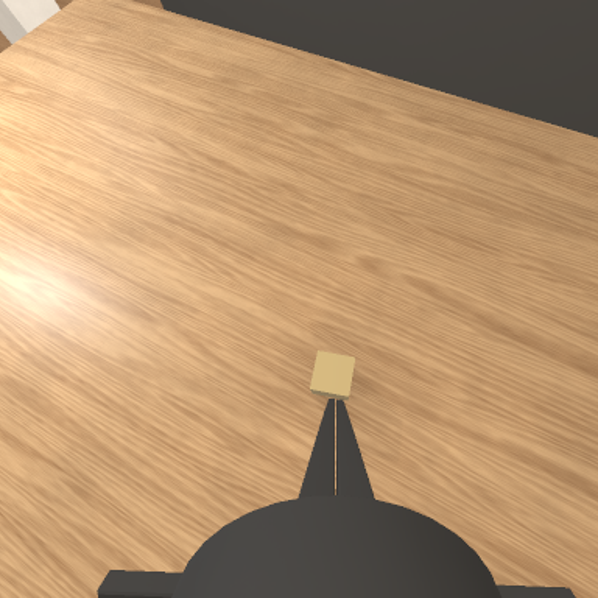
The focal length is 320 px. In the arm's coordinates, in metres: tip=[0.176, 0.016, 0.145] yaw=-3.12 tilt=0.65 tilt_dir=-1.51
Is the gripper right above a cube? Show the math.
Cube: at (332, 376)
Spot straight below the gripper: (336, 415)
Offset right in the picture ~ -0.003 m
Offset up in the picture ~ 0.027 m
Picture right, in the arm's axes = (cos(yaw), sin(yaw)) = (cos(-3.12), sin(-3.12)) = (-1.000, -0.022)
Picture up, in the arm's axes = (-sin(yaw), cos(yaw)) = (0.022, -1.000)
Move = offset right * picture right + offset up * picture up = -0.003 * (-1.000, -0.022) + 0.027 * (0.022, -1.000) = (0.004, -0.027) m
New position = tip + move = (0.176, 0.016) + (0.004, -0.027) = (0.180, -0.011) m
Distance to move = sqrt(0.004**2 + (-0.027)**2) = 0.027 m
Lined up (within 0.02 m)? 0.027 >= 0.02, so no
